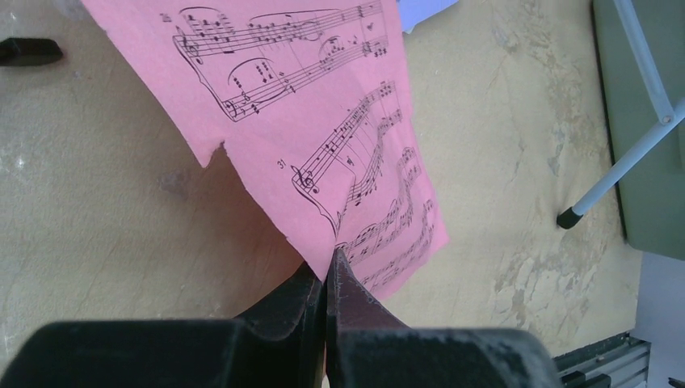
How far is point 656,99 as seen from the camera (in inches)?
12.78

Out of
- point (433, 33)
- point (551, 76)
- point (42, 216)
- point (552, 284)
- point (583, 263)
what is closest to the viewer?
point (42, 216)

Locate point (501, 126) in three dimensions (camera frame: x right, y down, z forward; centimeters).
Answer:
(15.8, -7.1, 35.6)

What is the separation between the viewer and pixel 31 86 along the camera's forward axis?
154 millimetres

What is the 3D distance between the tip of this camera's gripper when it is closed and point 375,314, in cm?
7.1

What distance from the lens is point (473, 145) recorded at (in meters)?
0.332

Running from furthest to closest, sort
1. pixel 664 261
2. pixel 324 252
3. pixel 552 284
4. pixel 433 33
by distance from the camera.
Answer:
pixel 664 261 → pixel 552 284 → pixel 433 33 → pixel 324 252

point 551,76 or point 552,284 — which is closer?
point 551,76

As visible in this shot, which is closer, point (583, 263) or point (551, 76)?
point (551, 76)

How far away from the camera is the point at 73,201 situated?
0.164 m

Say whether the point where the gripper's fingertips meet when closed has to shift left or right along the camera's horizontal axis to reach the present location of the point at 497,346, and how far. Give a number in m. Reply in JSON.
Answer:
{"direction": "right", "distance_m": 0.021}

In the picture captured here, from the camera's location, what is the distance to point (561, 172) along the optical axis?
1.424 ft

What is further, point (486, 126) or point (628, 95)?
point (628, 95)

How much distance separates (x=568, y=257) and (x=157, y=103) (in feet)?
1.631

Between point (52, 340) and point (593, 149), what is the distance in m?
0.588

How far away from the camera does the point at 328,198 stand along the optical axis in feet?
0.450

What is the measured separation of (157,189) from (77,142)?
41 millimetres

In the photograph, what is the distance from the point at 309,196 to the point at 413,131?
0.531ft

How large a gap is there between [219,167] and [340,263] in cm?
11.6

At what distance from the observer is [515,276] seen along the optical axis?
387 mm

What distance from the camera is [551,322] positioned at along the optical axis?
44.4 centimetres

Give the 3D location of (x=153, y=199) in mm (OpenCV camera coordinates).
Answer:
(-102, 2, 184)

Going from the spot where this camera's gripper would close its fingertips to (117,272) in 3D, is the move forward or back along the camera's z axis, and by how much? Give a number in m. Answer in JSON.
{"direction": "forward", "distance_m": 0.028}

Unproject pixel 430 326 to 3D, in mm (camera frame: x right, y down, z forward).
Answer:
(74, 117, 310)

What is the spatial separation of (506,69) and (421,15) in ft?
0.429

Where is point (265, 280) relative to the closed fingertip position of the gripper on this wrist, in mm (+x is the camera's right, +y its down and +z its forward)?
(-45, 30, 73)

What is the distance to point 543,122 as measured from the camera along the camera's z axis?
402mm
